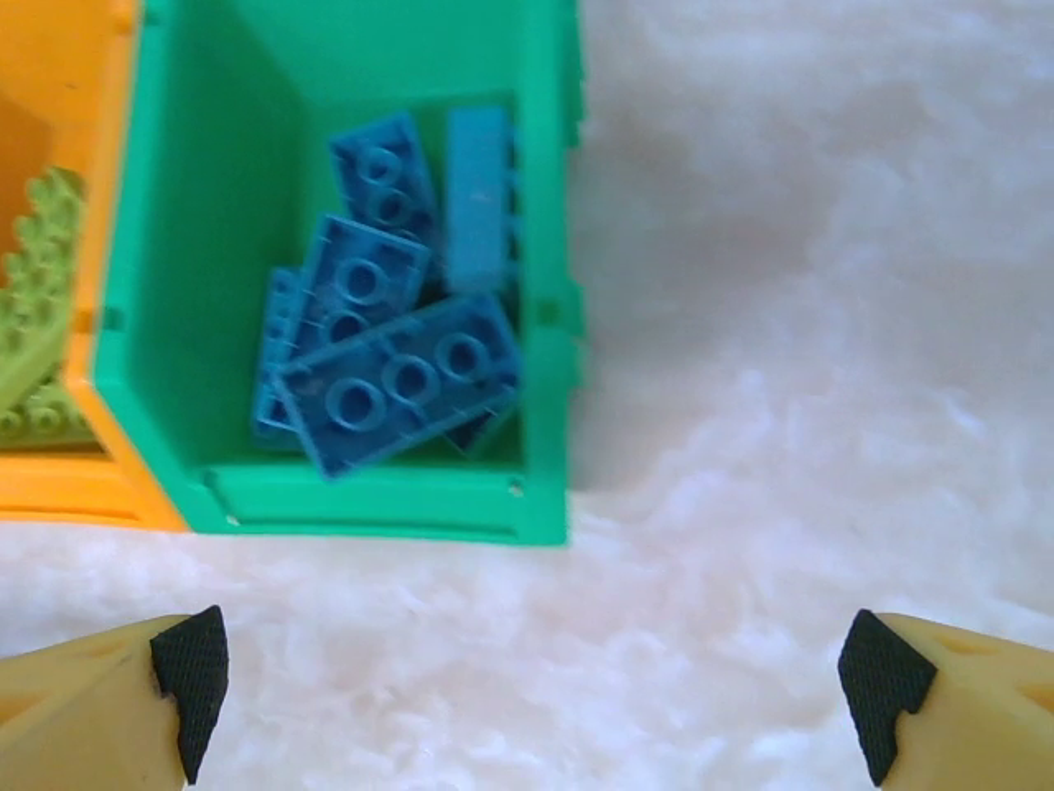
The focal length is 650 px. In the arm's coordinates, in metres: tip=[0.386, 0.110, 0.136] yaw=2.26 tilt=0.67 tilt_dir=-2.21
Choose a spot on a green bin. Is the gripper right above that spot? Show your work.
Green bin: pixel (247, 83)
Going straight down, the gripper lands at: (599, 583)
Offset right in the picture ≈ -0.106 m
Offset up in the picture ≈ 0.162 m
Picture right, in the arm's axes = (cos(yaw), sin(yaw)) = (cos(2.26), sin(2.26)) = (-0.636, 0.772)
Picture up, in the arm's axes = (-sin(yaw), cos(yaw)) = (-0.772, -0.636)
Move = offset right · picture right + offset up · picture up = -0.106 · (-0.636, 0.772) + 0.162 · (-0.772, -0.636) = (-0.058, -0.185) m
Goal = tip + move = (0.386, 0.110) + (-0.058, -0.185) = (0.328, -0.075) m
Length of the move = √((-0.058)² + (-0.185)²) = 0.194 m
Lined up (within 0.02 m)? 0.194 ≥ 0.02, so no
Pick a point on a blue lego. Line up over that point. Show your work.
Blue lego: pixel (371, 396)
Going straight down, the gripper lands at: (599, 583)
Offset right in the picture ≈ -0.054 m
Offset up in the picture ≈ 0.052 m
Picture right, in the arm's axes = (cos(yaw), sin(yaw)) = (cos(2.26), sin(2.26)) = (-0.636, 0.772)
Picture up, in the arm's axes = (-sin(yaw), cos(yaw)) = (-0.772, -0.636)
Move = offset right · picture right + offset up · picture up = -0.054 · (-0.636, 0.772) + 0.052 · (-0.772, -0.636) = (-0.006, -0.075) m
Goal = tip + move = (0.386, 0.110) + (-0.006, -0.075) = (0.380, 0.035) m
Length of the move = √((-0.006)² + (-0.075)²) = 0.075 m
Lined up before the move (within 0.02 m)? 0.075 ≥ 0.02, so no
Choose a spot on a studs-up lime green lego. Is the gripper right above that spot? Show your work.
Studs-up lime green lego: pixel (38, 295)
Going straight down, the gripper lands at: (599, 583)
Offset right in the picture ≈ -0.186 m
Offset up in the picture ≈ 0.098 m
Picture right, in the arm's axes = (cos(yaw), sin(yaw)) = (cos(2.26), sin(2.26)) = (-0.636, 0.772)
Picture up, in the arm's axes = (-sin(yaw), cos(yaw)) = (-0.772, -0.636)
Move = offset right · picture right + offset up · picture up = -0.186 · (-0.636, 0.772) + 0.098 · (-0.772, -0.636) = (0.043, -0.206) m
Goal = tip + move = (0.386, 0.110) + (0.043, -0.206) = (0.429, -0.096) m
Length of the move = √(0.043² + (-0.206)²) = 0.210 m
Lined up (within 0.02 m)? 0.210 ≥ 0.02, so no
